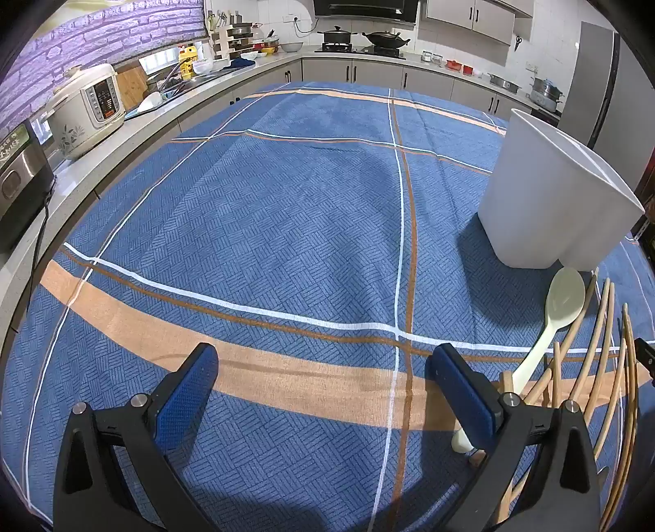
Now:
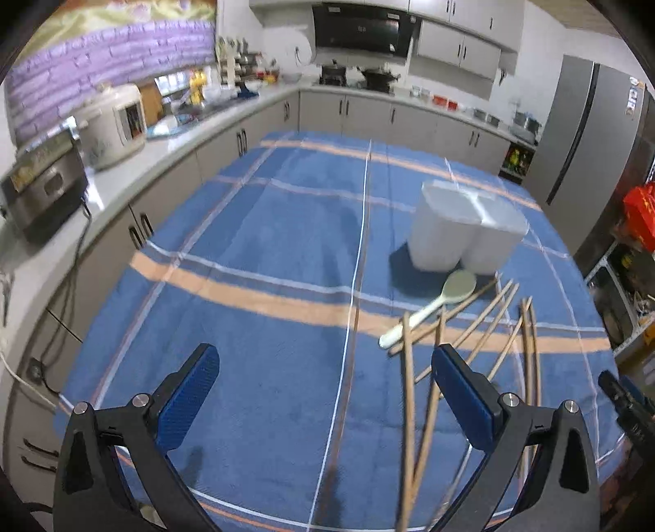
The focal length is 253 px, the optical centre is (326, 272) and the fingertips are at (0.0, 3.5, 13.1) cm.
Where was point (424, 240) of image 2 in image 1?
[519, 206]
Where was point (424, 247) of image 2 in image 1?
[518, 223]
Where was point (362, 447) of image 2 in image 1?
out of view
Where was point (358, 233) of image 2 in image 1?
[395, 197]
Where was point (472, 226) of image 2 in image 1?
[595, 183]
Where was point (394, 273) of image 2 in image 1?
[469, 275]
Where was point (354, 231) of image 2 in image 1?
[387, 193]
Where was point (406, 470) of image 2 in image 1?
out of view
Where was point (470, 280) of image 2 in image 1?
[579, 283]
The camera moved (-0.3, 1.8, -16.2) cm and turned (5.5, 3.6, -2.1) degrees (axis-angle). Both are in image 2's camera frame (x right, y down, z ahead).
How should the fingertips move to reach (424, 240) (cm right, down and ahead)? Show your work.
Match in image 1: (519, 206)
Lens distortion: too large to triangulate
Depth ~ 27.9 cm
Right of the camera ~ 11.5 cm
Down from the camera ~ -3.8 cm
From the fingertips = (right, down, depth) - fingertips = (11.5, -3.8, 27.9) - (0.0, 3.5, 13.1) = (11.5, -7.3, 14.8) cm
Would the fingertips close on that exact spot? no
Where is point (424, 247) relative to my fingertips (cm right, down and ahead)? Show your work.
Match in image 1: (518, 223)
Lens distortion: too large to triangulate
Depth ~ 28.5 cm
Right of the camera ~ 11.8 cm
Down from the camera ~ -3.0 cm
From the fingertips = (right, down, depth) - fingertips = (11.8, -3.0, 28.5) - (0.0, 3.5, 13.1) = (11.8, -6.5, 15.4) cm
Would the fingertips close on that exact spot? no
